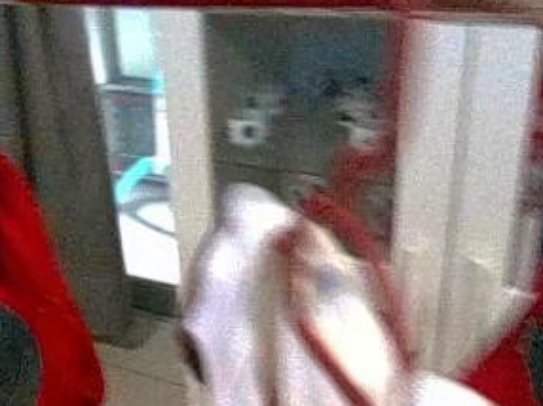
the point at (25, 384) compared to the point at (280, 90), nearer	the point at (25, 384)
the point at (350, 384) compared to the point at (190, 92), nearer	the point at (350, 384)
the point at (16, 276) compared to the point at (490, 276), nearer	the point at (16, 276)
